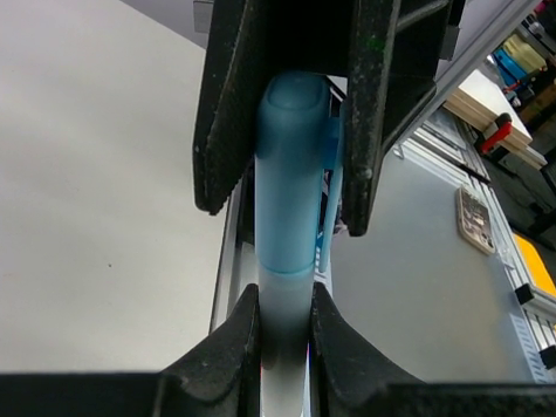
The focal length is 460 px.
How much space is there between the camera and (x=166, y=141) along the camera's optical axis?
1.666ft

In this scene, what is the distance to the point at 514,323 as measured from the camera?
668 mm

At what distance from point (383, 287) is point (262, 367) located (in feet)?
1.450

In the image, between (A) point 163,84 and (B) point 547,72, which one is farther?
(B) point 547,72

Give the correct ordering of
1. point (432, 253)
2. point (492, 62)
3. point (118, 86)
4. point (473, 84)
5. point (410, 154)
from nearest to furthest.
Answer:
point (118, 86)
point (432, 253)
point (410, 154)
point (473, 84)
point (492, 62)

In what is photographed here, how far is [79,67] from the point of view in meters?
0.506

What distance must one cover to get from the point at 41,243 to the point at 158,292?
9.6 cm

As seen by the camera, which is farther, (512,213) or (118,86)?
(512,213)

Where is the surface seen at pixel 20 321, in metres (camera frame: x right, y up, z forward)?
(-0.173, -0.076, 0.306)

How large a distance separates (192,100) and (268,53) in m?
0.517

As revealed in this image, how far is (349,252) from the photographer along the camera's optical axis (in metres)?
0.557

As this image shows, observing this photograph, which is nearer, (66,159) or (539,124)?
(66,159)

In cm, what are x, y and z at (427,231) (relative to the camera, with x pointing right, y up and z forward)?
(23.2, -3.5, 70.2)

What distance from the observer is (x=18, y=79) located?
17.61 inches

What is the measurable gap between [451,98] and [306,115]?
1066 mm

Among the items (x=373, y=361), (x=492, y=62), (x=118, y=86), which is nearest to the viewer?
(x=373, y=361)

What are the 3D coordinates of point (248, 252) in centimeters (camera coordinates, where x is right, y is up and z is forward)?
(-2.9, -4.5, 46.4)

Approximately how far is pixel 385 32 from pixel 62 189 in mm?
377

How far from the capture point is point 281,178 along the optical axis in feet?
0.305

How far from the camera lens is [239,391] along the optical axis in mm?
71

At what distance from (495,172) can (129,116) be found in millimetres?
4125

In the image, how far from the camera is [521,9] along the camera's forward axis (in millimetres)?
685

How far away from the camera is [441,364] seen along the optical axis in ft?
1.690
